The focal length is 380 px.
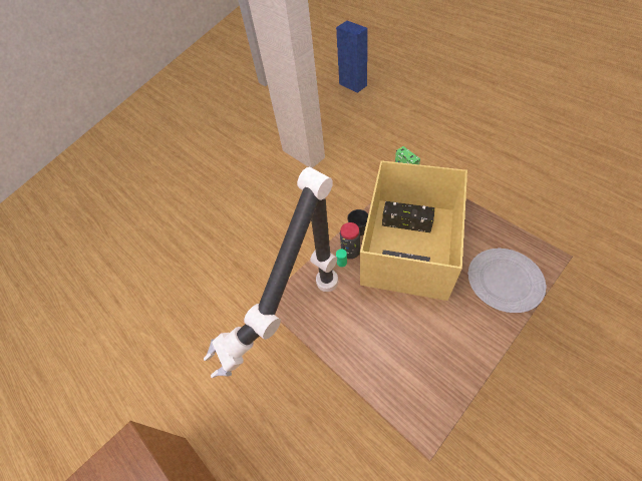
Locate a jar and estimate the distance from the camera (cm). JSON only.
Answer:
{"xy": [350, 239], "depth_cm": 129.5}

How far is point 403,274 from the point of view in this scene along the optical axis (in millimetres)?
1199

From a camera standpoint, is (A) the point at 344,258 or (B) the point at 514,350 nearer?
(A) the point at 344,258

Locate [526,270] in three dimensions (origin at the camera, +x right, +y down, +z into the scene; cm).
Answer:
(71.1, 10.3, 130.2)

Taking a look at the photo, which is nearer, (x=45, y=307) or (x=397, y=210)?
(x=397, y=210)

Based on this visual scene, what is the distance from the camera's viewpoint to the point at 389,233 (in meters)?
1.44

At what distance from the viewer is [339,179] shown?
276.2 cm

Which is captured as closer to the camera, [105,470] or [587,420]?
[105,470]

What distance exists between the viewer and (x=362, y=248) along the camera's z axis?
1.16 m

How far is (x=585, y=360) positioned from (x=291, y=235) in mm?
1848

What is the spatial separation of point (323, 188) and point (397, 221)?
1.911 ft

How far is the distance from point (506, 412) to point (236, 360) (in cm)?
151.2

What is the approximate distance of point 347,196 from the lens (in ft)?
8.74

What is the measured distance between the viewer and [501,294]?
1.27m

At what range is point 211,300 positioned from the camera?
2.30 m

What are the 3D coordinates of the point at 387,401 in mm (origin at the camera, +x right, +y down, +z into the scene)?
(198, 477, 1115)

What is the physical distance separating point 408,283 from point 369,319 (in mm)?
178

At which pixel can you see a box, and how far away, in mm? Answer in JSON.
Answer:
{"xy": [408, 216], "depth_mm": 1389}

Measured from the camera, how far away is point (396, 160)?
1.47 metres

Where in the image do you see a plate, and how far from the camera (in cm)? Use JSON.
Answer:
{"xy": [507, 280], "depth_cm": 129.2}
